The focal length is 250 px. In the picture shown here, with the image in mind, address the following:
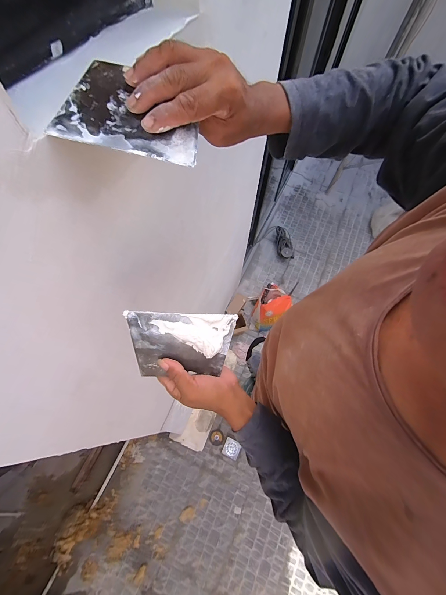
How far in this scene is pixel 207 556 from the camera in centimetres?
148.7

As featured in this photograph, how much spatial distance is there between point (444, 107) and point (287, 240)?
2.275 meters

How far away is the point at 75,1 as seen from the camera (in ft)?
0.955

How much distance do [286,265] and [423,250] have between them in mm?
2317

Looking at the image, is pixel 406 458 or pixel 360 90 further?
pixel 360 90

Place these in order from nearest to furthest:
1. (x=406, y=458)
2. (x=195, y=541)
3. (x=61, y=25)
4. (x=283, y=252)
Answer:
1. (x=406, y=458)
2. (x=61, y=25)
3. (x=195, y=541)
4. (x=283, y=252)

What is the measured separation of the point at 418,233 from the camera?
0.255m

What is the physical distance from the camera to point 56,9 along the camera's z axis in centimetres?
27.7

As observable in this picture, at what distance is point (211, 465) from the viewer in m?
1.682

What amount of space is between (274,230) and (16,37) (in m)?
2.608

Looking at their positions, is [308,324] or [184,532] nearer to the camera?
[308,324]

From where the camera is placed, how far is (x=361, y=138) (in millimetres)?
349

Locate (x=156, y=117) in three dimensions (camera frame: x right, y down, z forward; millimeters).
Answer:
(-60, -164, 228)

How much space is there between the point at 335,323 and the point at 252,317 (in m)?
1.830

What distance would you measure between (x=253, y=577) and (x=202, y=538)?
1.104ft

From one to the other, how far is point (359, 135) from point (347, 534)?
0.441 metres

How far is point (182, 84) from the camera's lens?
0.227m

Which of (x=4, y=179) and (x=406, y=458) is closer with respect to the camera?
(x=406, y=458)

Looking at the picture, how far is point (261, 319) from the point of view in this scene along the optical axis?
6.708ft

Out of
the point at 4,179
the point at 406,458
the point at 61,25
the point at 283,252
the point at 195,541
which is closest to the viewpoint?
the point at 406,458

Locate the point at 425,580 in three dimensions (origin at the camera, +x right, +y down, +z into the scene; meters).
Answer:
(0.114, 0.159, 0.141)

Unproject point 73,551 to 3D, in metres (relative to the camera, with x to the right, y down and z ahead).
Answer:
(-0.921, 1.566, 1.542)

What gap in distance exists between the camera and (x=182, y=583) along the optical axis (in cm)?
143.5
